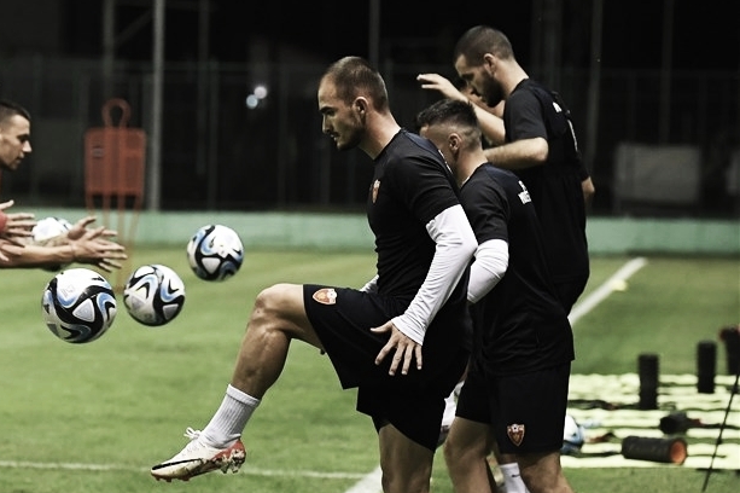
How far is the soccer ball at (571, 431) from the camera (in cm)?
2164.1
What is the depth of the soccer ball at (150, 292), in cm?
1782.8
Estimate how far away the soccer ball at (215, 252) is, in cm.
1892.2
